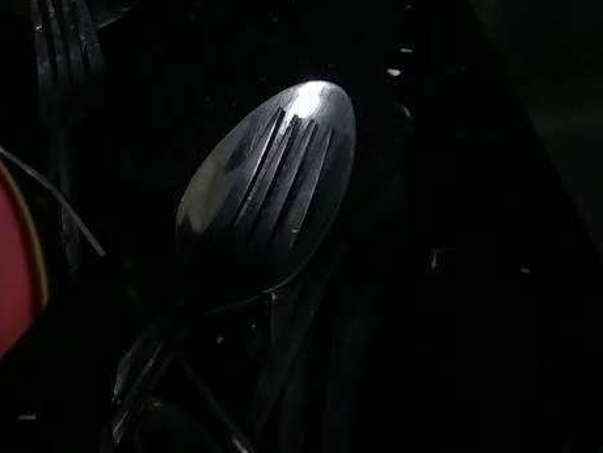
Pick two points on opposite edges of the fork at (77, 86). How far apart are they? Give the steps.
Physical size: about 2.4 cm
Edge pixels: (39, 90), (104, 84)
Apparent size = sqrt((104 - 39)^2 + (90 - 84)^2) = 65 px
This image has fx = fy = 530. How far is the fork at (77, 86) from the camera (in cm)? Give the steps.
Distance = focal length * physical size / apparent size = 530 * 2.4 / 65 = 19.6 cm
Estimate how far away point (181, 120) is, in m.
0.186
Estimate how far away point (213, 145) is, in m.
0.178
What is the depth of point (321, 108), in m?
0.172
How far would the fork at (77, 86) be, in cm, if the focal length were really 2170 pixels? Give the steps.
Distance = focal length * physical size / apparent size = 2170 * 2.4 / 65 = 80.1 cm
